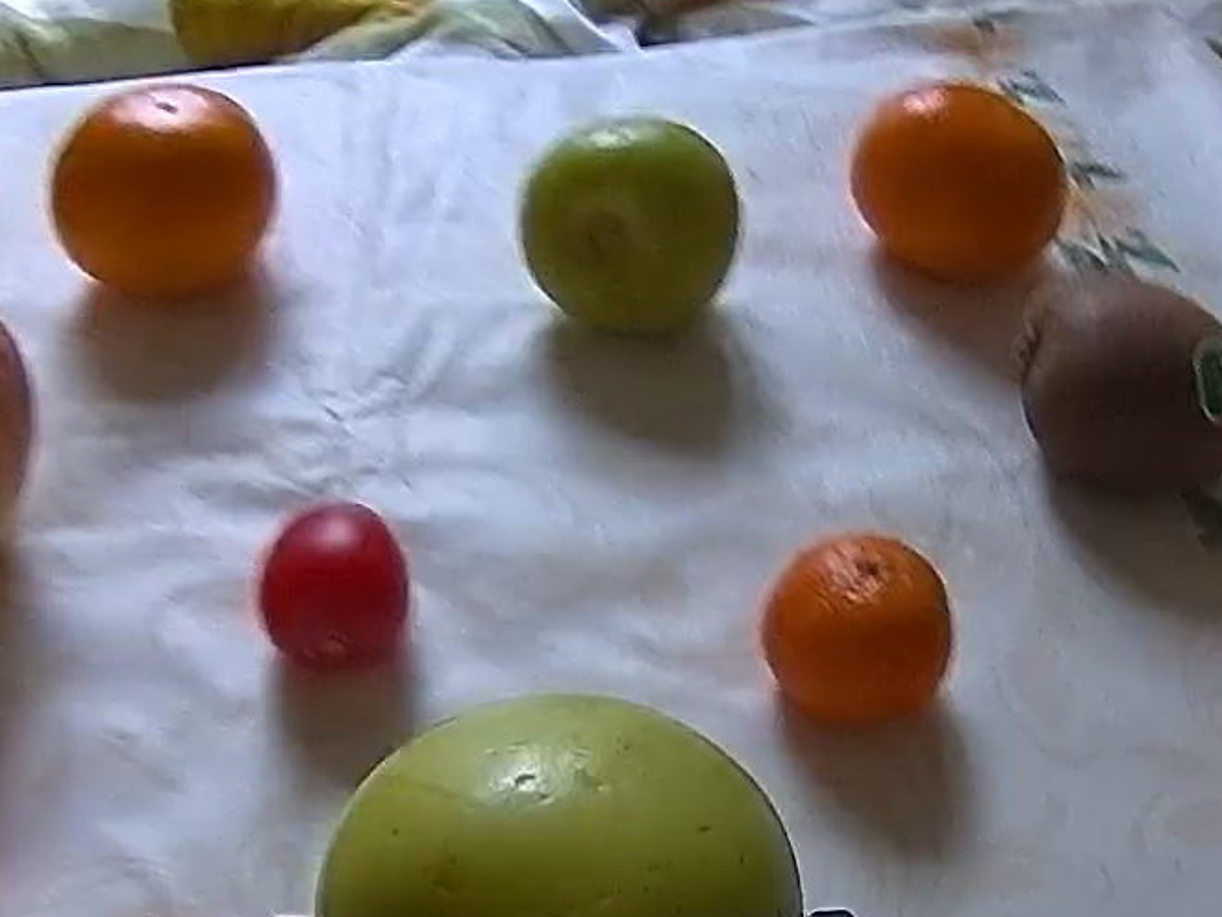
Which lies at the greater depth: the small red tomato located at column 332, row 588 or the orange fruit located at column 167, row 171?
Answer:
orange fruit
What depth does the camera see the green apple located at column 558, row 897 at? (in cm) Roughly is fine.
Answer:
13
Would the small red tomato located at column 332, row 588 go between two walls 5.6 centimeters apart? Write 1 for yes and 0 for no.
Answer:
1
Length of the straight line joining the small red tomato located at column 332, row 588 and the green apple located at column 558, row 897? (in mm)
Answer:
130
